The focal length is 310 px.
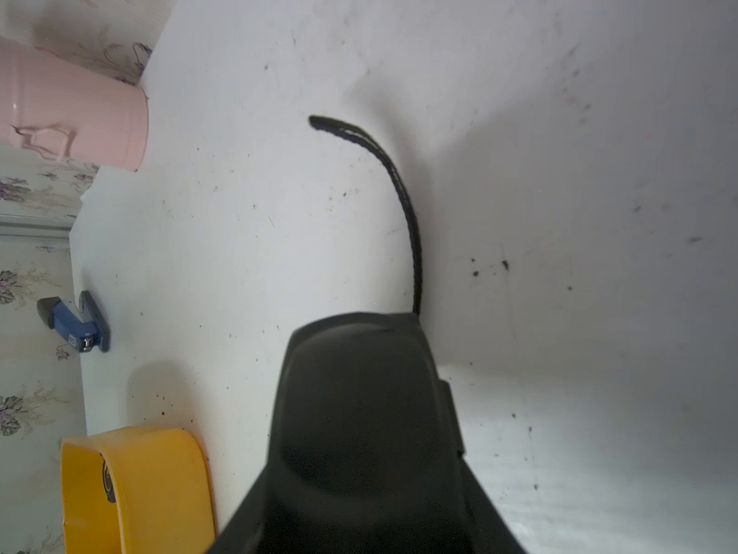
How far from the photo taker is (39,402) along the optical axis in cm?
55.0

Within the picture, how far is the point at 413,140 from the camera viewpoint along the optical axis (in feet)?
0.470

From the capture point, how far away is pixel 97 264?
0.482 meters

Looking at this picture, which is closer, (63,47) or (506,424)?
(506,424)

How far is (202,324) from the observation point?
10.59 inches

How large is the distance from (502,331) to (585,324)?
0.087 feet

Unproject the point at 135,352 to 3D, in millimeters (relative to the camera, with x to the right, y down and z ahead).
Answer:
(-289, 86, 373)

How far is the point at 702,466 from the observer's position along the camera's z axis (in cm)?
9.2

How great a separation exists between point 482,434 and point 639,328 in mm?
65

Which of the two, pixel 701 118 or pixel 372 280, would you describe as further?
pixel 372 280

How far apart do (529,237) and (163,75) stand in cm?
38.3

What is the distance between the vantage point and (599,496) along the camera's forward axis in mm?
106

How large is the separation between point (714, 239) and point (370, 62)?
149mm

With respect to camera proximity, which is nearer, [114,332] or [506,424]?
[506,424]

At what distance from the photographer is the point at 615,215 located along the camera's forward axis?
102 mm

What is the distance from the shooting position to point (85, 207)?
1.733 feet

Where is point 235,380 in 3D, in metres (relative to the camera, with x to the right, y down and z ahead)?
(-0.103, 0.075, 0.237)
